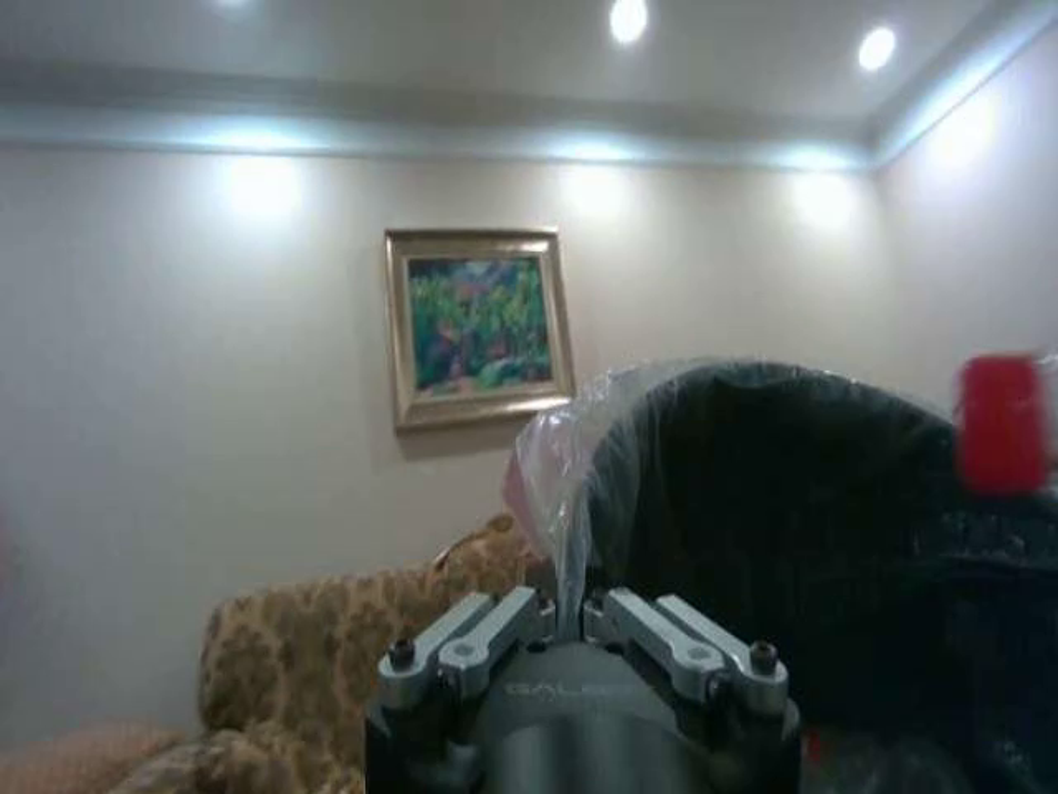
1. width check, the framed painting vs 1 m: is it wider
No
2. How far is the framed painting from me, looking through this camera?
Roughly 2.34 m
